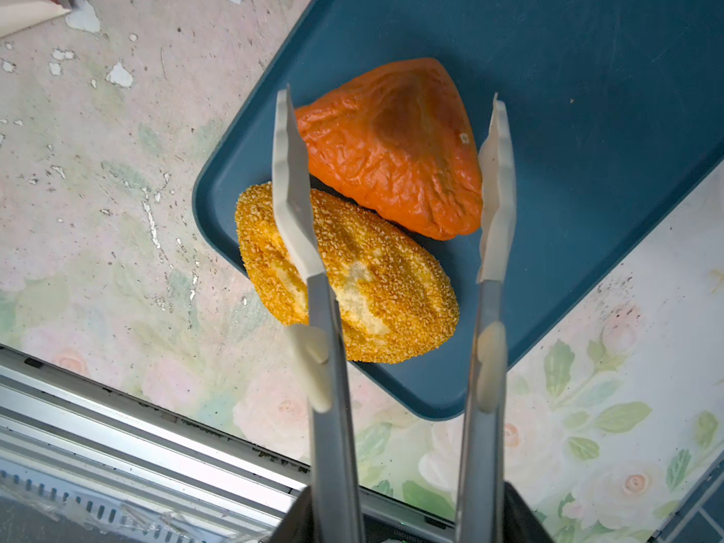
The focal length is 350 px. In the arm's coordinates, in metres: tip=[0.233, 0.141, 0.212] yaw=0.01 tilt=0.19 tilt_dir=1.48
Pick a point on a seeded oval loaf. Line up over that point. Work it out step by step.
Seeded oval loaf: pixel (381, 301)
Spot straight below the gripper: (394, 323)
Error right in the picture ≈ -0.008 m
Error up in the picture ≈ 0.015 m
Picture right, in the arm's axes = (cos(yaw), sin(yaw)) = (cos(0.01), sin(0.01)) = (1.000, 0.010)
Picture up, in the arm's axes = (-sin(yaw), cos(yaw)) = (-0.010, 1.000)
Move = error right · picture right + error up · picture up = -0.008 · (1.000, 0.010) + 0.015 · (-0.010, 1.000) = (-0.008, 0.015) m
New position = tip + move = (0.233, 0.141) + (-0.008, 0.015) = (0.225, 0.156) m
Distance to move = √((-0.008)² + 0.015²) = 0.017 m
Lined up before moving (within 0.02 m)? 0.017 < 0.02, so yes
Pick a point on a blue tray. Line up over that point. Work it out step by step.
Blue tray: pixel (621, 114)
Spot straight below the gripper: (394, 323)
Error right in the picture ≈ 0.161 m
Error up in the picture ≈ 0.127 m
Picture right, in the arm's axes = (cos(yaw), sin(yaw)) = (cos(0.01), sin(0.01)) = (1.000, 0.010)
Picture up, in the arm's axes = (-sin(yaw), cos(yaw)) = (-0.010, 1.000)
Move = error right · picture right + error up · picture up = 0.161 · (1.000, 0.010) + 0.127 · (-0.010, 1.000) = (0.160, 0.129) m
New position = tip + move = (0.233, 0.141) + (0.160, 0.129) = (0.393, 0.270) m
Distance to move = √(0.160² + 0.129²) = 0.206 m
Lined up before moving (within 0.02 m)? 0.206 ≥ 0.02, so no
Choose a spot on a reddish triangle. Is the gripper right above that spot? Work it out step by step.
Reddish triangle: pixel (398, 141)
Spot straight below the gripper: (394, 323)
Error right in the picture ≈ 0.004 m
Error up in the picture ≈ 0.105 m
Picture right, in the arm's axes = (cos(yaw), sin(yaw)) = (cos(0.01), sin(0.01)) = (1.000, 0.010)
Picture up, in the arm's axes = (-sin(yaw), cos(yaw)) = (-0.010, 1.000)
Move = error right · picture right + error up · picture up = 0.004 · (1.000, 0.010) + 0.105 · (-0.010, 1.000) = (0.003, 0.105) m
New position = tip + move = (0.233, 0.141) + (0.003, 0.105) = (0.236, 0.246) m
Distance to move = √(0.003² + 0.105²) = 0.105 m
Lined up (within 0.02 m)? 0.105 ≥ 0.02, so no
